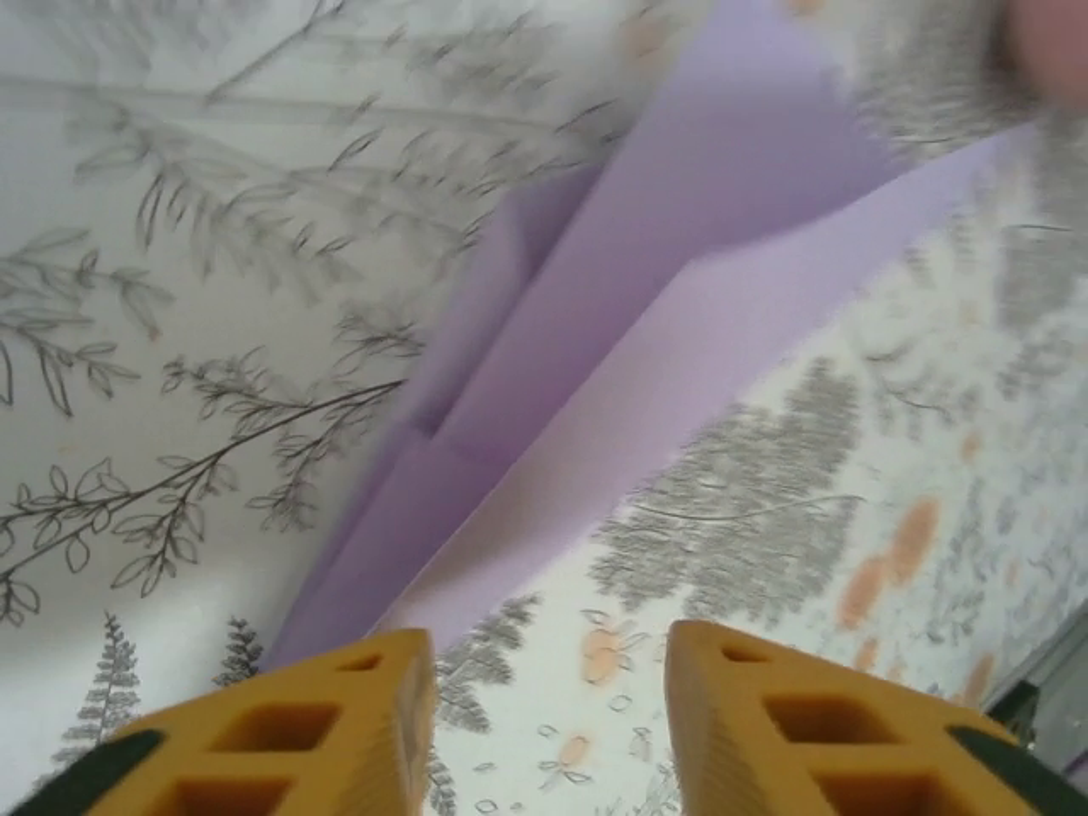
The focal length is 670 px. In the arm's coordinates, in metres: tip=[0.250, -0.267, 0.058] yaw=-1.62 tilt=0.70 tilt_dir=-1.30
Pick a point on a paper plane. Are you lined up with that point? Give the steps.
Paper plane: pixel (680, 323)
Where the gripper would land if lowered straight down: (406, 551)
Gap right in the picture ≈ 0.074 m
Gap up in the picture ≈ 0.037 m
Picture right, in the arm's axes = (cos(yaw), sin(yaw)) = (cos(-1.62), sin(-1.62)) = (-0.049, -0.999)
Picture up, in the arm's axes = (-sin(yaw), cos(yaw)) = (0.999, -0.049)
Move = gap right · picture right + gap up · picture up = 0.074 · (-0.049, -0.999) + 0.037 · (0.999, -0.049) = (0.033, -0.076) m
Target = tip + move = (0.250, -0.267) + (0.033, -0.076) = (0.283, -0.343) m
Length of the move = √(0.033² + (-0.076)²) = 0.083 m
Lined up (within 0.02 m)? 0.083 ≥ 0.02, so no
